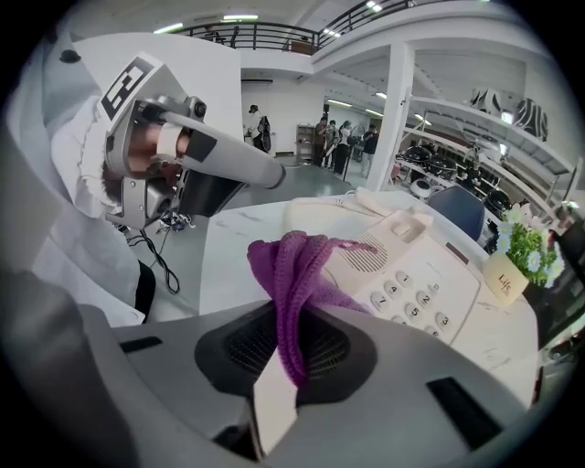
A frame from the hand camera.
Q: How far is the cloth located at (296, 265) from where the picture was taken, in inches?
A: 4.0 inches
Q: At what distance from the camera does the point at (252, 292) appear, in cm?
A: 15.1 centimetres
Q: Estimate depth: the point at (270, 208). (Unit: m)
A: 0.298 metres
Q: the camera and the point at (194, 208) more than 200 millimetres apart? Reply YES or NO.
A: NO
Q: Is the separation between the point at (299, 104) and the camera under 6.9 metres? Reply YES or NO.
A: YES
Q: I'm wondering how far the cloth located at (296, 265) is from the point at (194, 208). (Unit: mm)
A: 126 millimetres
